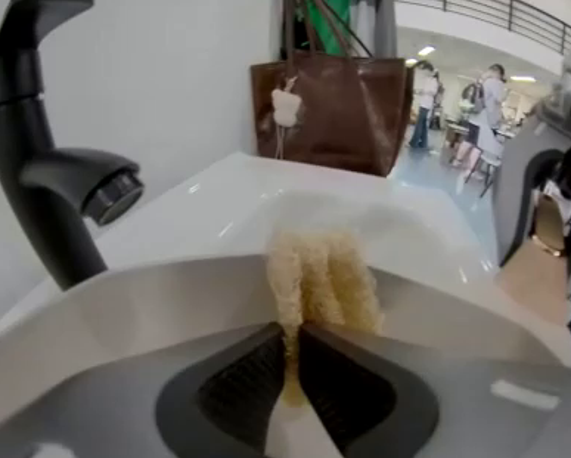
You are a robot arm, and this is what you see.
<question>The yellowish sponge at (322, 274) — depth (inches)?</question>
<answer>4.6</answer>
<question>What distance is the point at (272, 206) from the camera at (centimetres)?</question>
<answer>29.8</answer>
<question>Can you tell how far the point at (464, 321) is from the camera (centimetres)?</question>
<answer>8.9</answer>
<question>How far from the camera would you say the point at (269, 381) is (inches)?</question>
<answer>3.7</answer>
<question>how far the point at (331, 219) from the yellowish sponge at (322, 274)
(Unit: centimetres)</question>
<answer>19.2</answer>
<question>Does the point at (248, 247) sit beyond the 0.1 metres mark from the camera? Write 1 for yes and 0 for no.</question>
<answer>1</answer>
